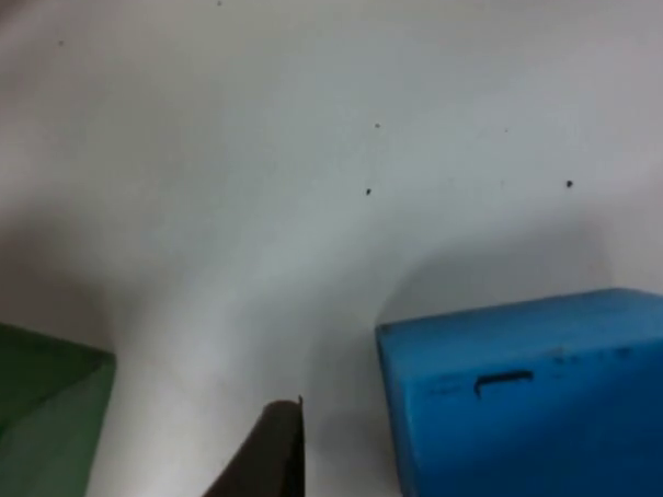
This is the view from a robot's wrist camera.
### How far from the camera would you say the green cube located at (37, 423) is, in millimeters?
approximately 106 millimeters

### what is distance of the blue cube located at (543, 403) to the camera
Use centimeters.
approximately 9.2 centimeters

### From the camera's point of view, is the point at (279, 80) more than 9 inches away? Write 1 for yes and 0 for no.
0

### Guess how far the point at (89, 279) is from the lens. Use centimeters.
approximately 13.8 centimeters

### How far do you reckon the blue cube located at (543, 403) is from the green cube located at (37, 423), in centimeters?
approximately 7.7 centimeters

